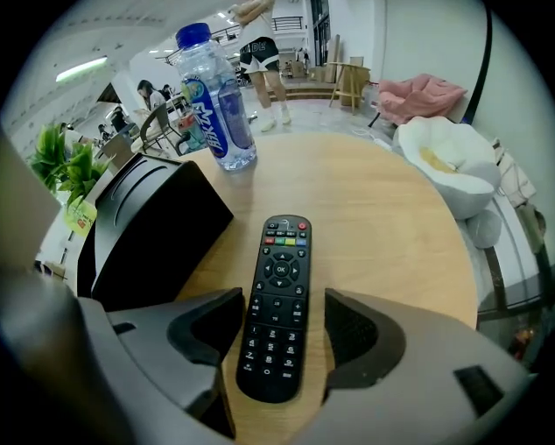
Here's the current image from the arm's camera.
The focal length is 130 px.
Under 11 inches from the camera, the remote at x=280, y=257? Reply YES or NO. YES
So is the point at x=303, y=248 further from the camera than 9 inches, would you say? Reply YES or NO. NO
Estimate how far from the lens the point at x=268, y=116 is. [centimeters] 162.1 centimeters
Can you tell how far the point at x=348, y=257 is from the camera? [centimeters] 11.3 centimeters
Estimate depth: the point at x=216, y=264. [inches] 5.2 inches
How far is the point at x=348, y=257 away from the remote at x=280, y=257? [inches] 2.6 inches
